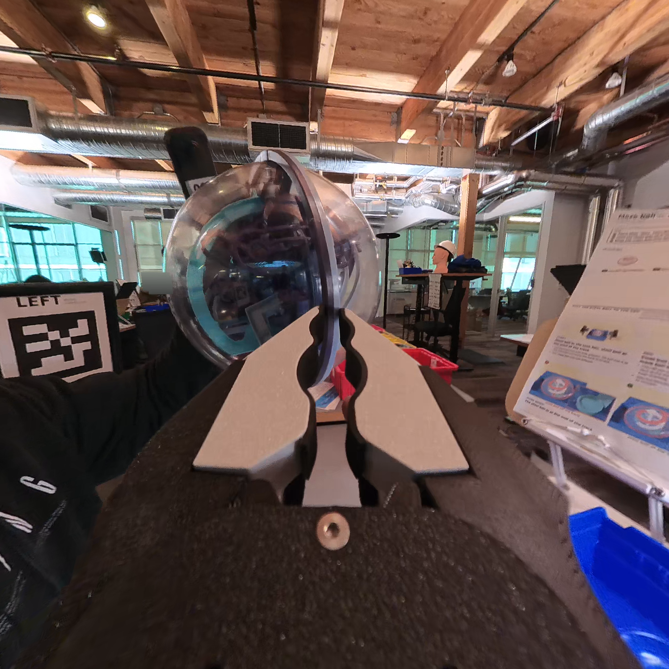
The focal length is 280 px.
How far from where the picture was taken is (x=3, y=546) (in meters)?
0.257

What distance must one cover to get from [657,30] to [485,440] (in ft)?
13.317

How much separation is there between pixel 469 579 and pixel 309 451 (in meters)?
0.040

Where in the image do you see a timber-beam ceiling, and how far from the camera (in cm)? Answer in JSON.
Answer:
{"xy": [362, 72], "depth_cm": 317.7}

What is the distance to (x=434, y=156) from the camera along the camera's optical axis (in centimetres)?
368.5

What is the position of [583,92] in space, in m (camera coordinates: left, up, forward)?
(-3.090, 3.008, 3.489)

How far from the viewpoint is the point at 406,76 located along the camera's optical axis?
3.250 m

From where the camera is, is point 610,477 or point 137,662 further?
point 610,477

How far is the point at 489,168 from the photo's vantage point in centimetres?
389.3

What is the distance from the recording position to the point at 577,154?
11.456 ft

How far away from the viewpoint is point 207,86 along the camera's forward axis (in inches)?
118.46

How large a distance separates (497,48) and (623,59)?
50.22 inches

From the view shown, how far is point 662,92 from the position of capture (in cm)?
234.9

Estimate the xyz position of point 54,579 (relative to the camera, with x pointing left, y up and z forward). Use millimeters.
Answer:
(278, -243, 279)

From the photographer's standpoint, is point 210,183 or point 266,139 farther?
point 266,139

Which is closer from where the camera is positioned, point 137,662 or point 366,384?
point 137,662

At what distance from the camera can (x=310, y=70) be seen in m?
3.142

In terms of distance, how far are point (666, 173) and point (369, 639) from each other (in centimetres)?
583.0
